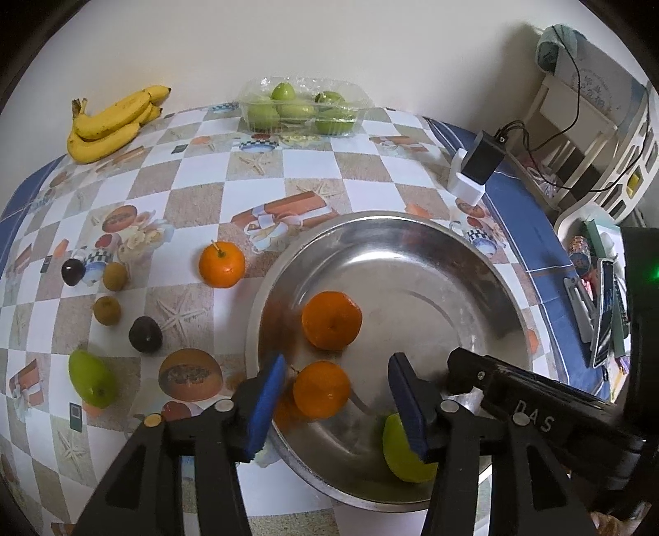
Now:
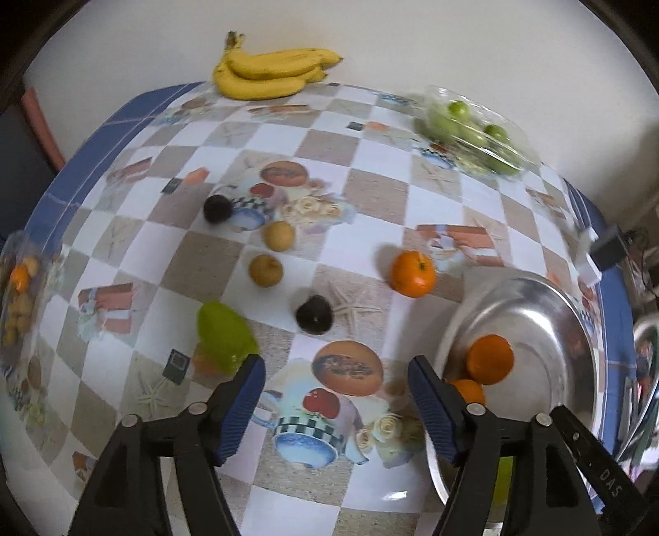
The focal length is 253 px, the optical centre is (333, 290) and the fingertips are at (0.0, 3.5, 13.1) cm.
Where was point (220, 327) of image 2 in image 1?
[81, 372]
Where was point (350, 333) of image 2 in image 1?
[182, 341]
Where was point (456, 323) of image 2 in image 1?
[262, 298]
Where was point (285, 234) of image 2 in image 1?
[117, 273]
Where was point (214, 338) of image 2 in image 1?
[81, 382]
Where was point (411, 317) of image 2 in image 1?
[234, 307]
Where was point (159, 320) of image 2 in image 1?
[57, 382]
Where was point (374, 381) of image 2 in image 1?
[214, 380]
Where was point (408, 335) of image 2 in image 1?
[236, 325]
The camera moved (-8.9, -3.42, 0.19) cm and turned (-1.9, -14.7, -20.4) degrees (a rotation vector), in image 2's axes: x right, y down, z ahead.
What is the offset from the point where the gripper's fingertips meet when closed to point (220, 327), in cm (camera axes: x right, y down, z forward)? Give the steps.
Match in image 1: (81, 372)
Lens distortion: too large to triangulate
Estimated depth: about 15.0 cm
Right of the camera: about -7.3 cm
Down from the camera: about 2.4 cm
Offset = (right, down, depth) - fingertips = (-7.3, 2.4, 15.0) - (0.0, 3.5, 13.1) = (-7.3, -1.1, 1.9) cm
Between the fingers? no
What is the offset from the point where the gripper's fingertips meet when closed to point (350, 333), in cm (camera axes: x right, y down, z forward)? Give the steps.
Match in image 1: (182, 341)
Lens distortion: too large to triangulate
Estimated depth: about 18.9 cm
Right of the camera = (x - centre x) * depth / focal length = (350 - 333) * 18.9 / 253 = 1.3 cm
Down from the camera = (y - centre y) * depth / focal length = (333 - 290) * 18.9 / 253 = 3.2 cm
Offset = (right, down, depth) - fingertips = (1.3, 3.2, 18.9) - (0.0, 3.5, 13.1) = (1.3, -0.3, 5.8) cm
Between the fingers? no
